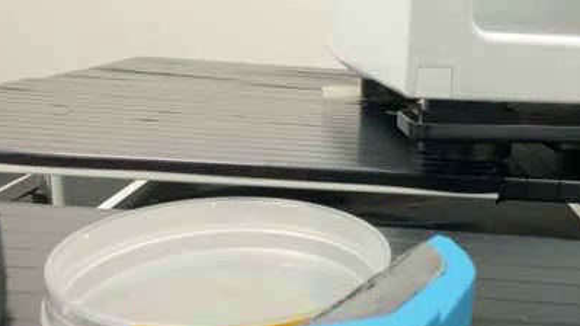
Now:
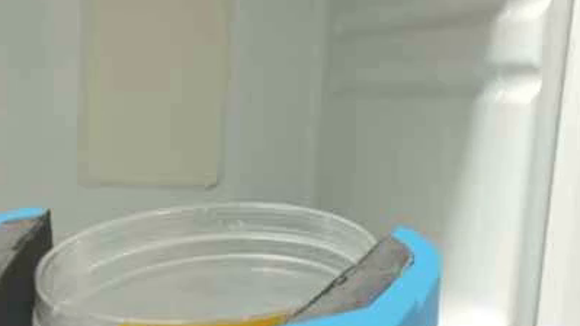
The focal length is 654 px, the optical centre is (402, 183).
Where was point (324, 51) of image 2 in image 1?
out of view
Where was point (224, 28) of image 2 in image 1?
out of view
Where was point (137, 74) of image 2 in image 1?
out of view
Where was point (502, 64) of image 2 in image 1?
out of view
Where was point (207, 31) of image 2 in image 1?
out of view
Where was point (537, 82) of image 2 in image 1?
out of view
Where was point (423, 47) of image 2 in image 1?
out of view
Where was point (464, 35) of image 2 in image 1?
out of view
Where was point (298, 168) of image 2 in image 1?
out of view
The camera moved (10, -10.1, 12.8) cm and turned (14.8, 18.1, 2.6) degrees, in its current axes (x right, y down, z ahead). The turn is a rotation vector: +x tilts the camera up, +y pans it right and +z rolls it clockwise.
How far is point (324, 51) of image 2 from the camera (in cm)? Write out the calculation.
In image 1: out of view, so can't triangulate
Depth ≈ 54.5 cm
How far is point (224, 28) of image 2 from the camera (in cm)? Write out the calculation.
In image 1: out of view, so can't triangulate
Depth ≈ 49.7 cm
